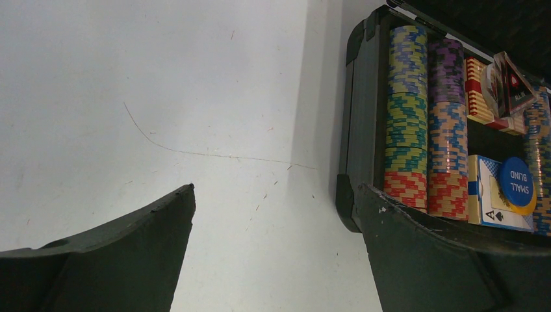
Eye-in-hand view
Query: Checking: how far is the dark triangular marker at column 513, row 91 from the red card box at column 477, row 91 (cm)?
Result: Looks like 3.7 centimetres.
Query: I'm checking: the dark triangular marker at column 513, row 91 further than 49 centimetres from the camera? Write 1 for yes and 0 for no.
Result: 0
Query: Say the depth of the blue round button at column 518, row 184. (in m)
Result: It's roughly 0.271 metres from the lens.
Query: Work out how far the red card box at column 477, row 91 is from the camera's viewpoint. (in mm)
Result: About 284 millimetres.
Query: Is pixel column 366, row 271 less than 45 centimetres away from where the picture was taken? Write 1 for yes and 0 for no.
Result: 1
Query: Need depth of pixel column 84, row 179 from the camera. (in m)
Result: It's 0.184 metres away.
